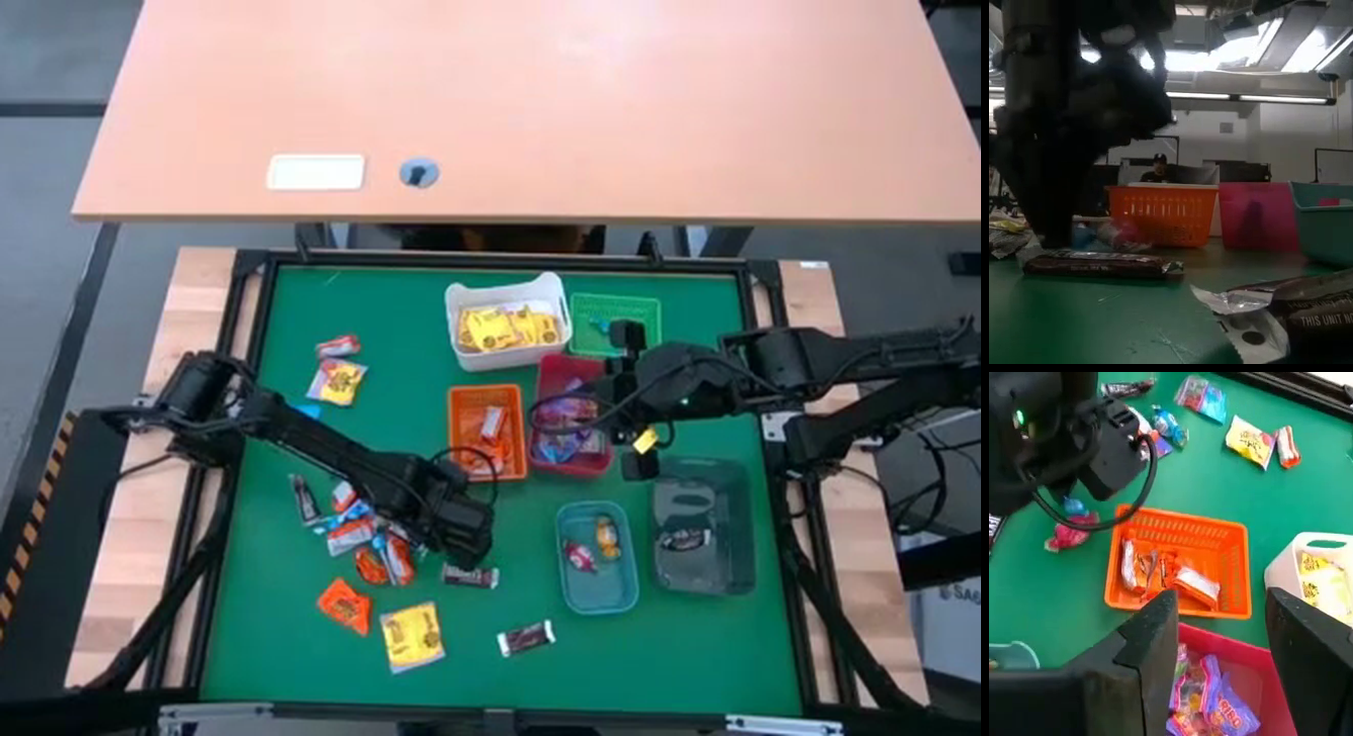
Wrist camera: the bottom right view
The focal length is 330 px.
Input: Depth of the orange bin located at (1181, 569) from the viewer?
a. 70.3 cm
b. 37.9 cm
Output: b.
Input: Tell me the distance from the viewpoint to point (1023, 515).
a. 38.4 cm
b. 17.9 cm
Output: a.
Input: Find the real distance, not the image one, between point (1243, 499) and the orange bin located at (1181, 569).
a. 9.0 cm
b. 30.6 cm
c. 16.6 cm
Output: c.
